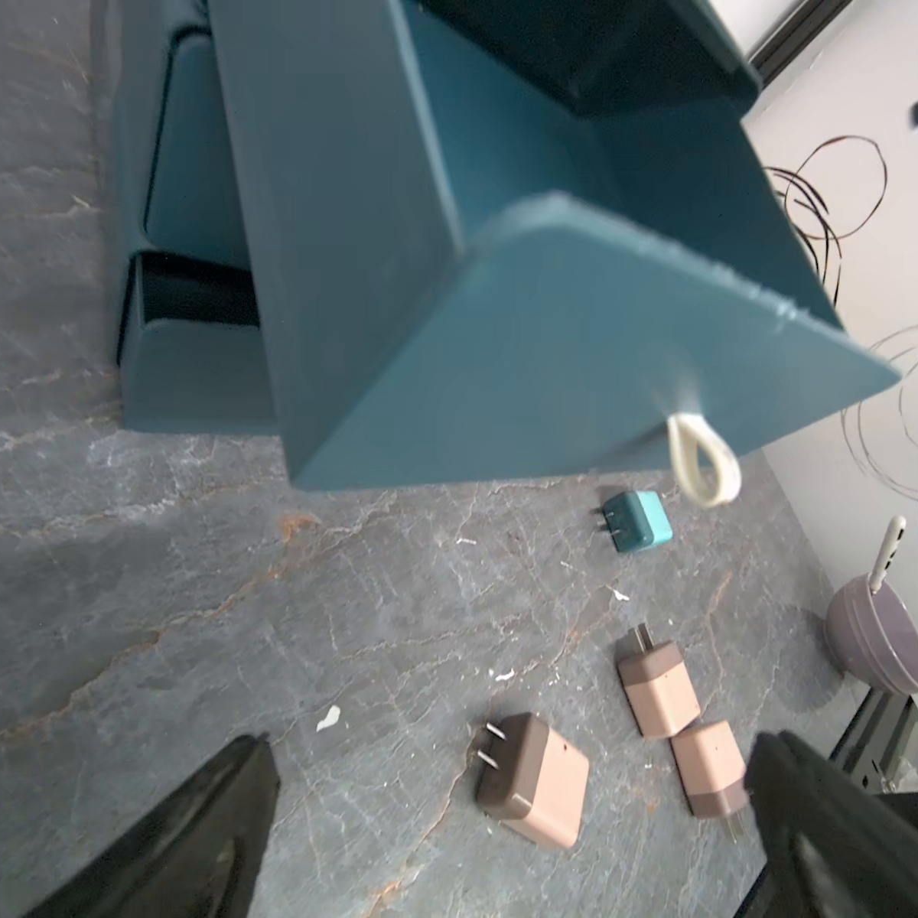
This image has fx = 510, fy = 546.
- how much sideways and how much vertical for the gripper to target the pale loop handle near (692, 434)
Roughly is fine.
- Right by 45 mm and up by 37 mm
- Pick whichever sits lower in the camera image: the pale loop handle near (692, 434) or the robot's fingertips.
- The robot's fingertips
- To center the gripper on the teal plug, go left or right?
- Right
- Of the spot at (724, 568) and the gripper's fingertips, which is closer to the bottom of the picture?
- The gripper's fingertips
